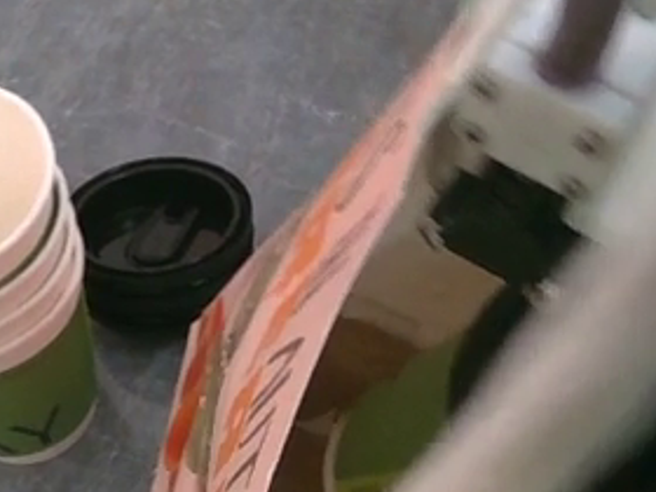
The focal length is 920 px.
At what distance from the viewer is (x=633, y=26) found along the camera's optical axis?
113 millimetres

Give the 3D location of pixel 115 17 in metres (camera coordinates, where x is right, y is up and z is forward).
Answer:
(-0.135, 0.145, 0.575)

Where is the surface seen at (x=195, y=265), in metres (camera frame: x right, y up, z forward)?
(-0.058, -0.009, 0.399)

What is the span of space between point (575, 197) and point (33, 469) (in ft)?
1.079

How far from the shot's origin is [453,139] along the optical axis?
5.25 inches

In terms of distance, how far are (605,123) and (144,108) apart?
44.5 cm

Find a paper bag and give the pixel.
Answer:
(272, 329)

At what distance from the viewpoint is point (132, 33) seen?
0.566 metres

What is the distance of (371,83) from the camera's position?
54.1 centimetres

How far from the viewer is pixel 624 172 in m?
0.125

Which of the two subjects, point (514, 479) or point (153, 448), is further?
point (153, 448)

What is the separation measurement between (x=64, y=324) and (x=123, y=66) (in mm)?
263

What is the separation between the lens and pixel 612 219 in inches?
4.98

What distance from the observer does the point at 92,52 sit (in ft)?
1.821

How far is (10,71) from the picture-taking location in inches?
21.42

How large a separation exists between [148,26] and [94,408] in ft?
0.881

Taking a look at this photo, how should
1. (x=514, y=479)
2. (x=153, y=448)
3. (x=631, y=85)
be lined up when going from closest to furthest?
1. (x=514, y=479)
2. (x=631, y=85)
3. (x=153, y=448)

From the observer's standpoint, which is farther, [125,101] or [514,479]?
[125,101]
